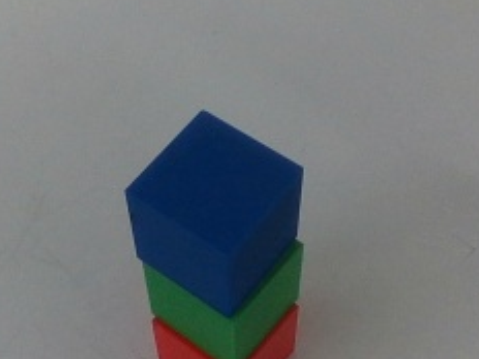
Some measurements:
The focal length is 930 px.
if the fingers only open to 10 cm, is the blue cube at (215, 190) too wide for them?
no
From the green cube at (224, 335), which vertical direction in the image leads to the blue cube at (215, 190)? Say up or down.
up
